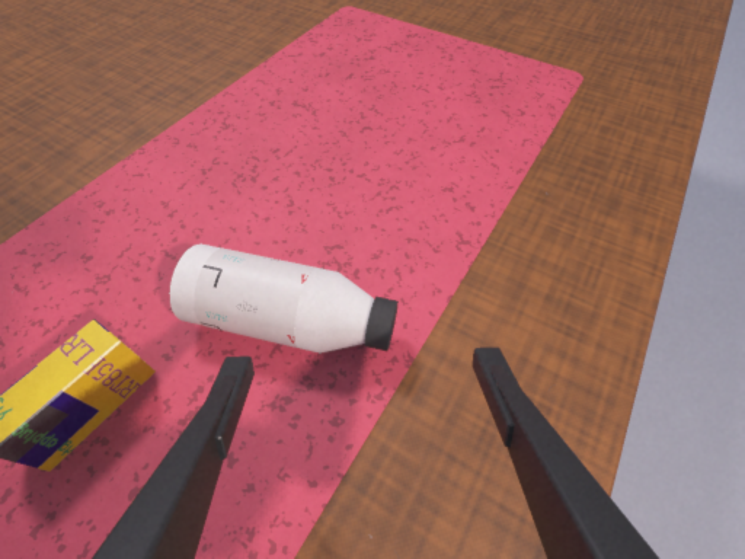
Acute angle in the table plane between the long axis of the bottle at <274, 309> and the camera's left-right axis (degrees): 14
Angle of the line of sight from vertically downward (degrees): 34
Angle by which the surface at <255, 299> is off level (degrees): 31
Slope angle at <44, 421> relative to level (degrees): 90
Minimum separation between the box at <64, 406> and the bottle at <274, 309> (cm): 2.9
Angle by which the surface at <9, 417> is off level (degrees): 0
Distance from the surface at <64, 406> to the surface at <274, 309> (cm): 11.2
